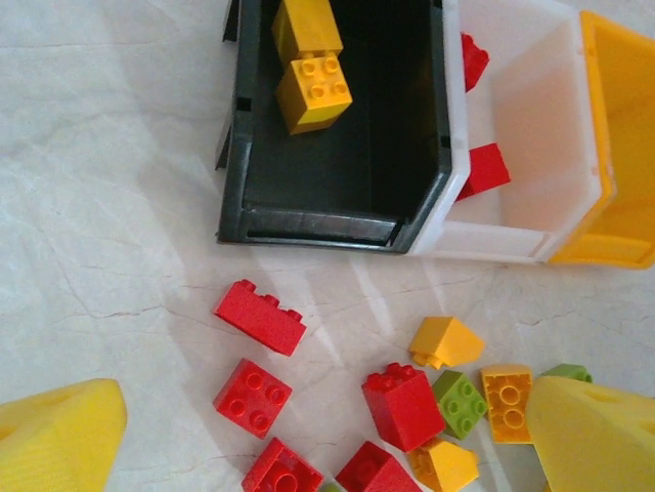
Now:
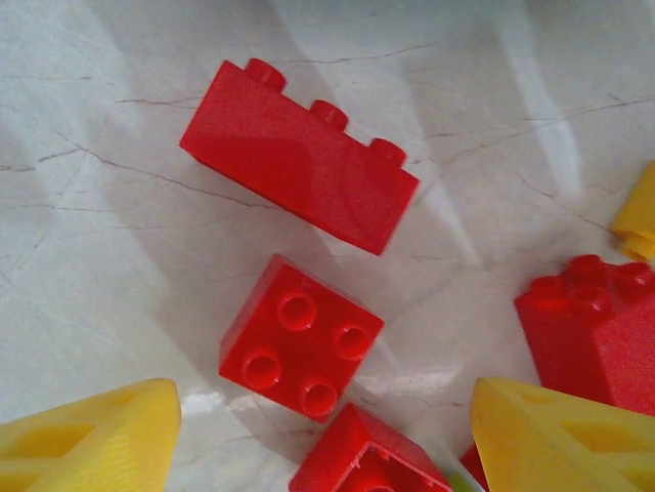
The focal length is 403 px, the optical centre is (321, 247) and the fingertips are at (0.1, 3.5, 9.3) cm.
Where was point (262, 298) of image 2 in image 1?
[238, 375]
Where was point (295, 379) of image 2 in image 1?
[251, 413]
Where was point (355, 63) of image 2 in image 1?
[284, 272]
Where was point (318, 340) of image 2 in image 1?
[263, 395]
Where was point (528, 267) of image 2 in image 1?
[368, 368]
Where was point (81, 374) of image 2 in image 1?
[141, 416]
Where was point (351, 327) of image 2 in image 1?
[277, 389]
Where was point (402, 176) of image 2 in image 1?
[300, 325]
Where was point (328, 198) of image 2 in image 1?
[268, 332]
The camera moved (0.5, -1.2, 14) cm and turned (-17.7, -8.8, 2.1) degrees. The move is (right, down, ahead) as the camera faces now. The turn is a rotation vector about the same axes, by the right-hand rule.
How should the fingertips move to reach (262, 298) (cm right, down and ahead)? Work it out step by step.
Match in image 1: (238, 375)
Lens distortion: small
Corrected for the turn = (238, 375) rotated by (17.7, 8.8, -2.1) degrees = (306, 247)
Disparity in y = 247 - 298 = -51 px
Pixels from centre = 247 - 247 = 0 px
Depth = (focal length * move down - pixels from centre * move ahead) / disparity = (403 * (-1.2) - 0 * 14) / (-51) = (-483.6 - 0) / (-51) = -483.6 / (-51) = 9.5 cm
Right of the camera = (x - centre x) * depth / focal length = (262 - 321) * 9.5 / 403 = -1.4 cm
Down from the camera = (y - centre y) * depth / focal length = (298 - 247) * 9.5 / 403 = 1.2 cm
Offset = (right, down, depth) - fingertips = (-1.4, 1.2, 9.5) - (0.1, 3.5, 9.3) = (-1.5, -2.3, 0.2) cm
Between the fingers? no
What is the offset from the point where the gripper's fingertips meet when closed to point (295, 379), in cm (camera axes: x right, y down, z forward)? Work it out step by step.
Match in image 1: (251, 413)
Lens distortion: small
Corrected for the turn = (251, 413) rotated by (17.7, 8.8, -2.1) degrees = (320, 280)
Disparity in y = 280 - 379 = -99 px
Pixels from centre = 280 - 247 = 33 px
Depth = (focal length * move down - pixels from centre * move ahead) / disparity = (403 * (-1.2) - 33 * 14) / (-99) = (-483.6 - 462) / (-99) = -945.6 / (-99) = 9.6 cm
Right of the camera = (x - centre x) * depth / focal length = (295 - 321) * 9.6 / 403 = -0.6 cm
Down from the camera = (y - centre y) * depth / focal length = (379 - 247) * 9.6 / 403 = 3.1 cm
Offset = (right, down, depth) - fingertips = (-0.6, 3.1, 9.6) - (0.1, 3.5, 9.3) = (-0.7, -0.4, 0.3) cm
Between the fingers? yes
